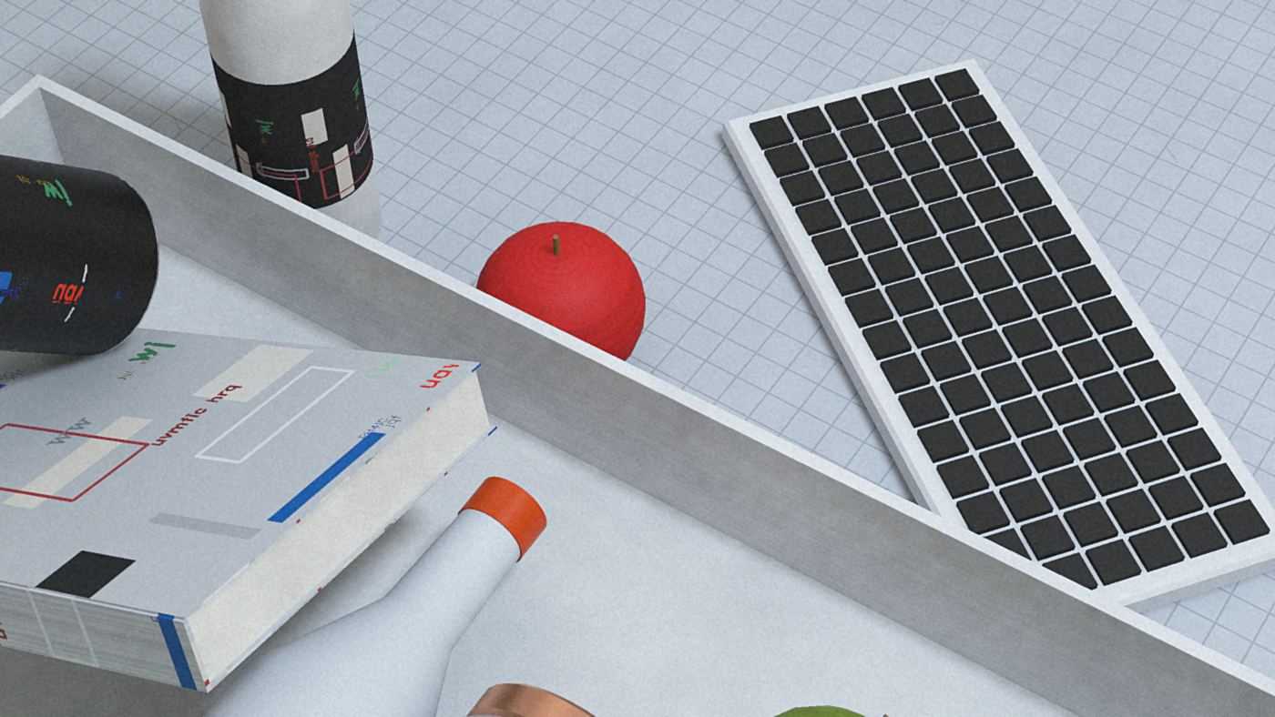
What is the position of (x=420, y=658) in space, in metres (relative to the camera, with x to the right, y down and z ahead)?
(-0.077, 0.107, 0.710)

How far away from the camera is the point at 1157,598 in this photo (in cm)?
78.0

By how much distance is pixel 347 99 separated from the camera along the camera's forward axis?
0.839 meters

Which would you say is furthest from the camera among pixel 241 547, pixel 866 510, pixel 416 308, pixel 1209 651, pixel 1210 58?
pixel 1210 58

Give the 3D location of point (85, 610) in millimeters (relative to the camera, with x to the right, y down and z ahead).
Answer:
(-174, 80, 630)

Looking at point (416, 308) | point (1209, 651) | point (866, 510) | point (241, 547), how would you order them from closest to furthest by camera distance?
point (241, 547) → point (1209, 651) → point (866, 510) → point (416, 308)

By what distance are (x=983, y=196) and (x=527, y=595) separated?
11.19 inches

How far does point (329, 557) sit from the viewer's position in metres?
0.664

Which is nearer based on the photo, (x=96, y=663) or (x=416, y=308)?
(x=96, y=663)

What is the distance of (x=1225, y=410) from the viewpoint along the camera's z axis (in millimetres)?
849

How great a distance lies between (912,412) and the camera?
0.828 meters

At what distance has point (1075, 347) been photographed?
2.786 ft

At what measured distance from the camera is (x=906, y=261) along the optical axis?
2.888ft

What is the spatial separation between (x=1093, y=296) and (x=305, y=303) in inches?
13.49

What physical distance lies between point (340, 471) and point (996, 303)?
32.7cm

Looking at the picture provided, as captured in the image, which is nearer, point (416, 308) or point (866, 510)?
point (866, 510)

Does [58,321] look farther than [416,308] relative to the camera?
No

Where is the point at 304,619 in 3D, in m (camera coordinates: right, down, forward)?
(-0.131, 0.102, 0.784)

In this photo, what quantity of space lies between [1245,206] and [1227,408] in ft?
0.399

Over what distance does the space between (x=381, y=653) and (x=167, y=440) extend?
4.30 inches

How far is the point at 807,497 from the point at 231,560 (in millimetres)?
229

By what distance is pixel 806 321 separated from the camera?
2.891ft

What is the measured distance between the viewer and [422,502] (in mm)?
818
